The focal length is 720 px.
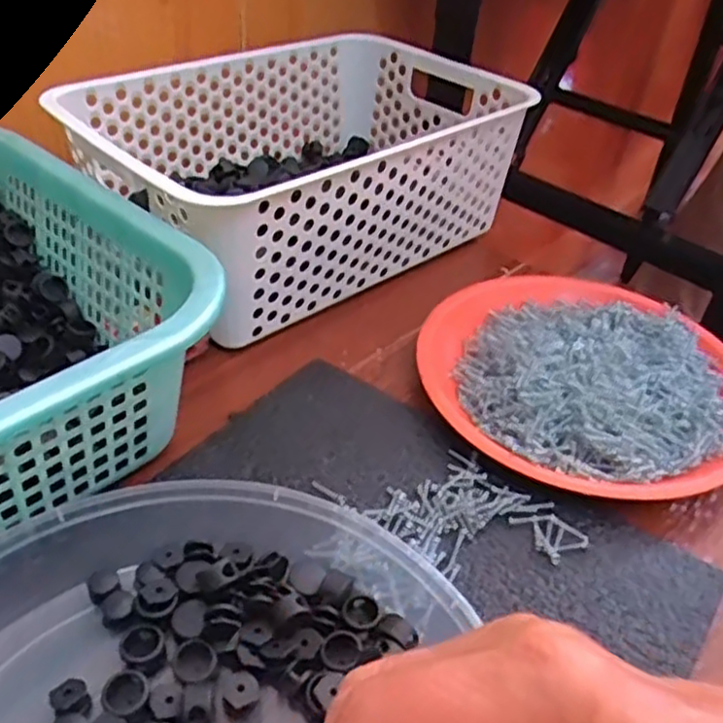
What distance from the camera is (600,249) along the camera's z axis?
69.7 centimetres

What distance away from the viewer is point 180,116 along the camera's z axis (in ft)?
1.777

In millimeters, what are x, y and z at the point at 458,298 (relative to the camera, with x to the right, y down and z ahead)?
(64, -41, 473)

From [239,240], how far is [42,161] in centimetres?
12.8

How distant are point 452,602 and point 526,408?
0.448ft

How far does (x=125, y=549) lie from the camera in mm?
326

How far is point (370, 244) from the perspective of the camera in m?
0.471

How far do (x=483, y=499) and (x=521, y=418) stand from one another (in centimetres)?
5.2

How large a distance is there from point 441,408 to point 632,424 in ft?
0.331

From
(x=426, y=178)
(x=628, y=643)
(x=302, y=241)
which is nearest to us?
(x=628, y=643)

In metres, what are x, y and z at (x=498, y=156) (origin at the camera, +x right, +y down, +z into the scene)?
(0.100, -0.150, 0.526)

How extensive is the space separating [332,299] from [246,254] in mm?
93

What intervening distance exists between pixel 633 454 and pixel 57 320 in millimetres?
328

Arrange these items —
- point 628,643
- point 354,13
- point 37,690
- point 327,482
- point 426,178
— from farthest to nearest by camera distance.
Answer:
point 354,13 > point 426,178 > point 327,482 > point 628,643 > point 37,690

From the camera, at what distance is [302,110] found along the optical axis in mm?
615

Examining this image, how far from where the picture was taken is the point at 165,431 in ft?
1.212

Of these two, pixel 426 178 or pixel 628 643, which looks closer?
pixel 628 643

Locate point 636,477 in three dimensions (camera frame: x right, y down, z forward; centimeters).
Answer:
(13.7, 5.8, 35.8)

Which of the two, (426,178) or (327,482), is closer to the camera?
(327,482)

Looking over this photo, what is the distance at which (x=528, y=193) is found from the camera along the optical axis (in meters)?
0.702

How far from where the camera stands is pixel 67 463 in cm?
31.5

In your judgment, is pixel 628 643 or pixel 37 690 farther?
pixel 628 643

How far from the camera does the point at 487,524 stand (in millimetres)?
349
